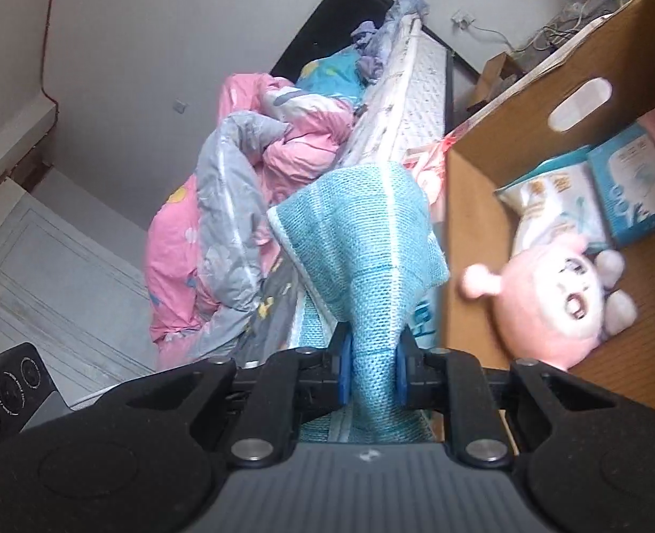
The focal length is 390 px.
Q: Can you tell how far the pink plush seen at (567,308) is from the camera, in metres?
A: The distance between the lens and the pink plush seen at (567,308) is 0.216 metres.
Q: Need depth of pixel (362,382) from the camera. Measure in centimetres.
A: The depth of pixel (362,382) is 12.0 centimetres.
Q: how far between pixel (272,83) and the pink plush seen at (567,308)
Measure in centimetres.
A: In the real scene, pixel (272,83) and the pink plush seen at (567,308) are separated by 132.0 centimetres, point to point.
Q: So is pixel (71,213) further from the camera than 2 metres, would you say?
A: Yes
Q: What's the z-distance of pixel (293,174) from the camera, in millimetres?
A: Pixel (293,174) lies at roughly 1241 millimetres from the camera.
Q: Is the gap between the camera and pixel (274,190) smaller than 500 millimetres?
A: No
